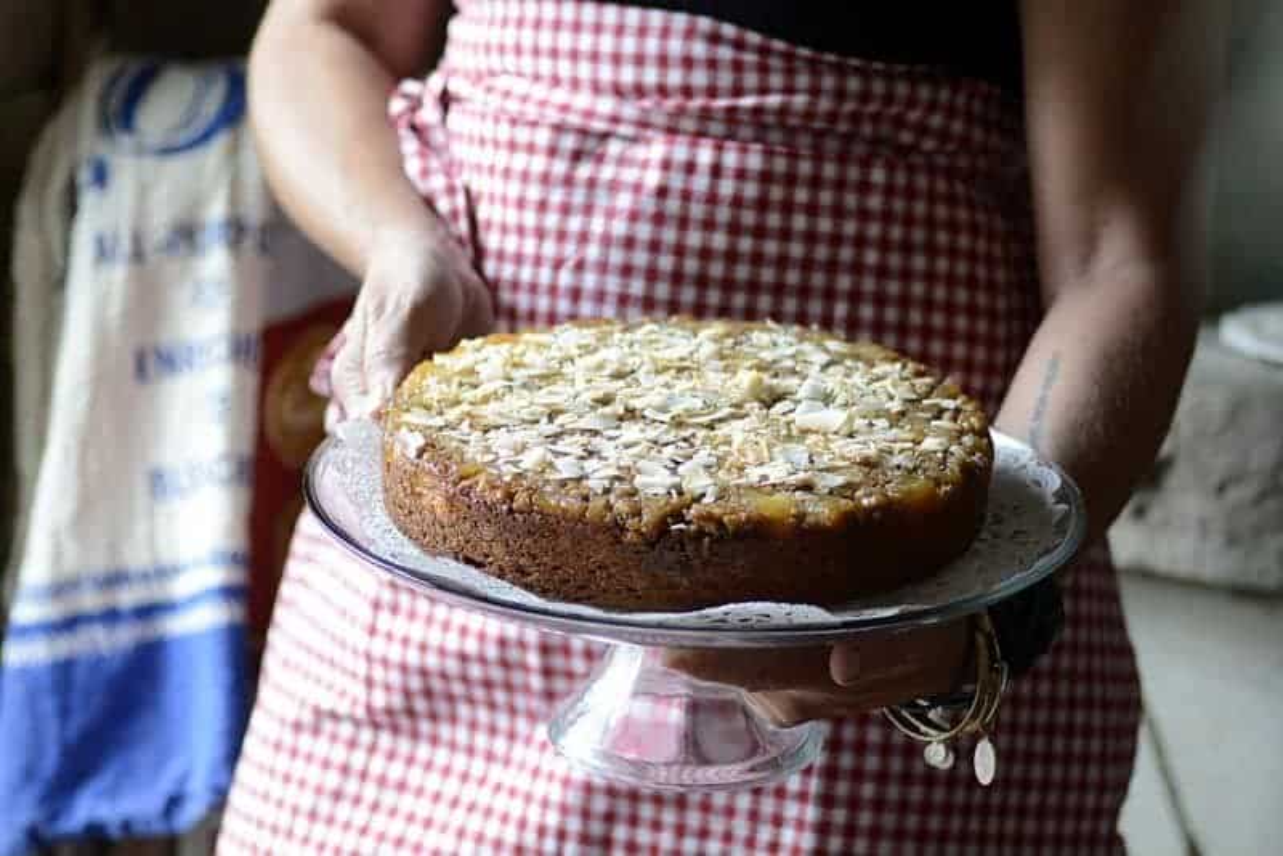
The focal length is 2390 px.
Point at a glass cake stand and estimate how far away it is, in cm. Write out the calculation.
Position in the image: (637, 680)
Endpoints: (310, 507), (1060, 565)
Span in pixels = √((1060 - 310)² + (565 - 507)²) = 752 px
True span ≈ 30.3 cm
Distance = focal length × true span / span in pixels = 2390 × 30.3 / 752 = 96.3 cm
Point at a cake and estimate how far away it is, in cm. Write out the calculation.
Position in the image: (687, 464)
Endpoints: (384, 454), (985, 473)
Span in pixels = √((985 - 384)² + (473 - 454)²) = 601 px
True span ≈ 22.7 cm
Distance = focal length × true span / span in pixels = 2390 × 22.7 / 601 = 90.3 cm
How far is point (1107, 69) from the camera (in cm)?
109.9
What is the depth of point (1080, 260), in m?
1.116
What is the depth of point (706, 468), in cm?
88.7
